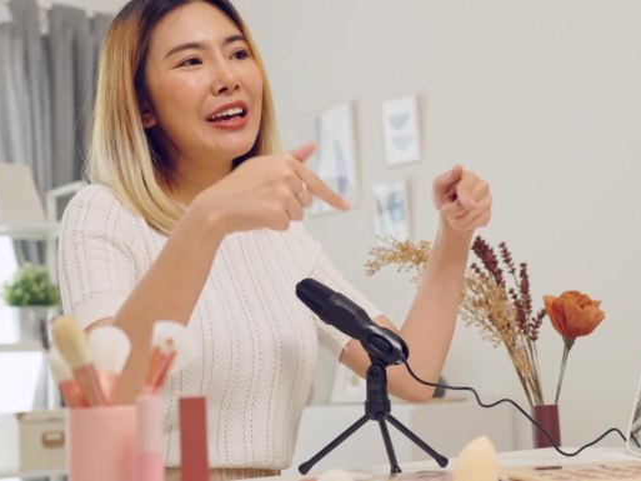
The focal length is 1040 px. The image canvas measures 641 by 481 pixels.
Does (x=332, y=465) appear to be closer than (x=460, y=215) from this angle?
No

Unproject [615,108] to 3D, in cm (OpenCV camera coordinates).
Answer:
(80, -36, 283)

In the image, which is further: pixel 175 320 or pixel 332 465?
pixel 332 465

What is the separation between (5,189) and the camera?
12.6 ft

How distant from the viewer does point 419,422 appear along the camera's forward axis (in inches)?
116

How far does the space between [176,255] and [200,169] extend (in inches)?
23.2

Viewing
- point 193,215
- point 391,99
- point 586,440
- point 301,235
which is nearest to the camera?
point 193,215

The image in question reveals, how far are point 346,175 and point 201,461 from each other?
2880 millimetres

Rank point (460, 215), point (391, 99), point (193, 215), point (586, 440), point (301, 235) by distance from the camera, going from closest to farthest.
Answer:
point (193, 215) → point (460, 215) → point (301, 235) → point (586, 440) → point (391, 99)

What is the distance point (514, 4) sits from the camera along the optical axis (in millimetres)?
3119

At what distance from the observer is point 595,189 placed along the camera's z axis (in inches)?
113

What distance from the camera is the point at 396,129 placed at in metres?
3.47

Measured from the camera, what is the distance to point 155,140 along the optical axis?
162 cm

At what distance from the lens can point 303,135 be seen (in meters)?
3.90

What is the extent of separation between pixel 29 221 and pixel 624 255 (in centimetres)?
214

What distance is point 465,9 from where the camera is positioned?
3274 millimetres

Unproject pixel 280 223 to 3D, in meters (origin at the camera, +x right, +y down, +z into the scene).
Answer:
(-0.04, -0.02, 0.97)

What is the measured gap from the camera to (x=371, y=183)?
11.8 ft

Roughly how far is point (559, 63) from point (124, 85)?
1773mm

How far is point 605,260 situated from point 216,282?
5.25ft

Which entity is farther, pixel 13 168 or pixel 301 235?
pixel 13 168

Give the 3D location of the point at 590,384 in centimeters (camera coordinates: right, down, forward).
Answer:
(74, 40, 287)

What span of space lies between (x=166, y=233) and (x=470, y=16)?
2.02m
